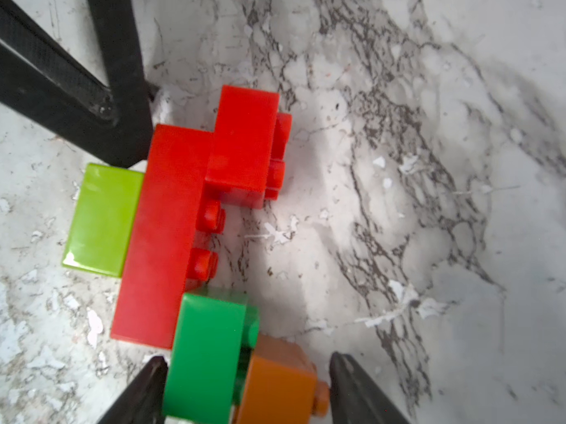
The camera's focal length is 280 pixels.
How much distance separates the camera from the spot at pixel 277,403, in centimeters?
about 7.3 centimeters
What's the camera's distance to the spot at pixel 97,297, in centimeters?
about 10.3 centimeters
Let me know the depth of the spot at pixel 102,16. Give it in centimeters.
about 6.0 centimeters
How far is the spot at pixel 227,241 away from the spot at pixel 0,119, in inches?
about 4.6 inches
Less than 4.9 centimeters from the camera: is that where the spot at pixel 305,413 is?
no
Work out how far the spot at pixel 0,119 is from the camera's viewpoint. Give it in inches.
about 4.3 inches
